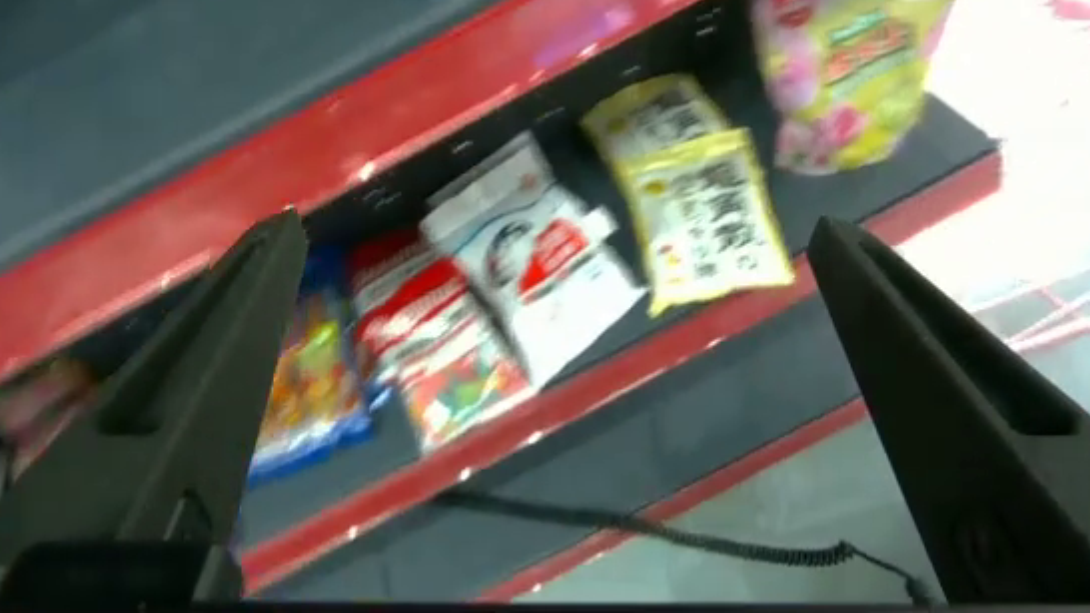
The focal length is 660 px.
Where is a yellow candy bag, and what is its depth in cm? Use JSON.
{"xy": [679, 156], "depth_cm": 70.9}
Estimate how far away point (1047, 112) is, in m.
1.111
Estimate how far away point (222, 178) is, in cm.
29.5
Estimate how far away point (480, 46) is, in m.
0.295
